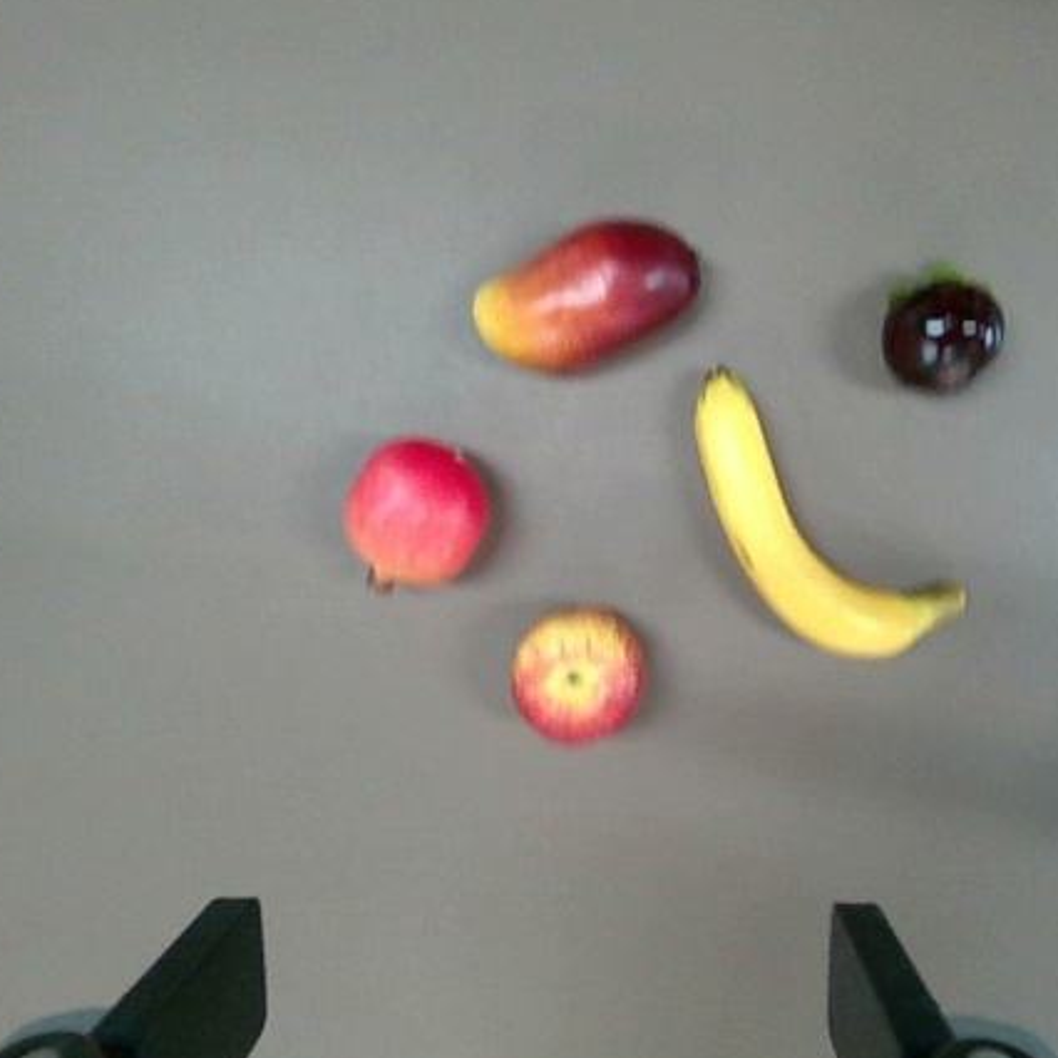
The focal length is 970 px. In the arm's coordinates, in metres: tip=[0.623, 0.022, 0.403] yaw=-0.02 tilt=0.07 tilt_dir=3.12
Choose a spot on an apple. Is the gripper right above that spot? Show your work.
Apple: pixel (579, 666)
Going straight down, the gripper lands at: (632, 646)
Gap right in the picture: about -0.027 m
Gap up in the picture: about -0.009 m
Picture right, in the arm's axes = (cos(yaw), sin(yaw)) = (cos(-0.02), sin(-0.02)) = (1.000, -0.020)
Picture up, in the arm's axes = (-sin(yaw), cos(yaw)) = (0.020, 1.000)
Move = gap right * picture right + gap up * picture up = -0.027 * (1.000, -0.020) + (-0.009) * (0.020, 1.000) = (-0.027, -0.008) m
New position = tip + move = (0.623, 0.022) + (-0.027, -0.008) = (0.596, 0.014) m
Length of the move = sqrt((-0.027)^2 + (-0.008)^2) = 0.028 m
Lined up (within 0.02 m)? 0.028 >= 0.02, so no
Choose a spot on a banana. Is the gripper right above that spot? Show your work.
Banana: pixel (838, 614)
Going straight down, the gripper lands at: (632, 646)
Gap right in the picture: about 0.112 m
Gap up in the picture: about 0.014 m
Picture right, in the arm's axes = (cos(yaw), sin(yaw)) = (cos(-0.02), sin(-0.02)) = (1.000, -0.020)
Picture up, in the arm's axes = (-sin(yaw), cos(yaw)) = (0.020, 1.000)
Move = gap right * picture right + gap up * picture up = 0.112 * (1.000, -0.020) + 0.014 * (0.020, 1.000) = (0.112, 0.012) m
New position = tip + move = (0.623, 0.022) + (0.112, 0.012) = (0.735, 0.034) m
Length of the move = sqrt(0.112^2 + 0.012^2) = 0.113 m
Lined up (within 0.02 m)? 0.113 >= 0.02, so no
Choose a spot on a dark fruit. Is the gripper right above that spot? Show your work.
Dark fruit: pixel (942, 331)
Going straight down, the gripper lands at: (632, 646)
Gap right in the picture: about 0.161 m
Gap up in the picture: about 0.160 m
Picture right, in the arm's axes = (cos(yaw), sin(yaw)) = (cos(-0.02), sin(-0.02)) = (1.000, -0.020)
Picture up, in the arm's axes = (-sin(yaw), cos(yaw)) = (0.020, 1.000)
Move = gap right * picture right + gap up * picture up = 0.161 * (1.000, -0.020) + 0.160 * (0.020, 1.000) = (0.164, 0.157) m
New position = tip + move = (0.623, 0.022) + (0.164, 0.157) = (0.787, 0.179) m
Length of the move = sqrt(0.164^2 + 0.157^2) = 0.227 m
Lined up (within 0.02 m)? 0.227 >= 0.02, so no
